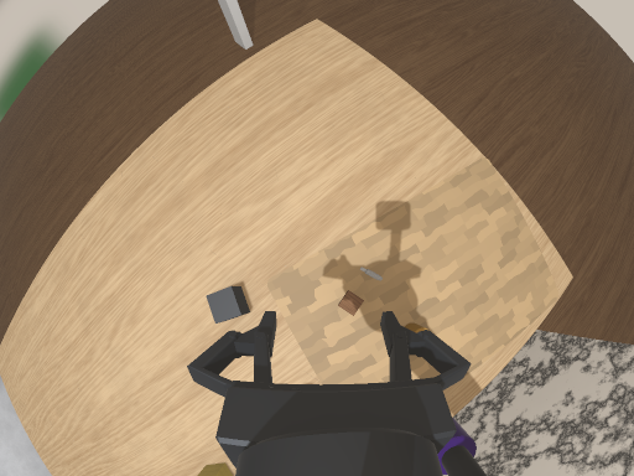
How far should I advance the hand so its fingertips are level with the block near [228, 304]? 0.205 m.
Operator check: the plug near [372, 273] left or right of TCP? Right.
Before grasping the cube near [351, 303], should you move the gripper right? Yes.
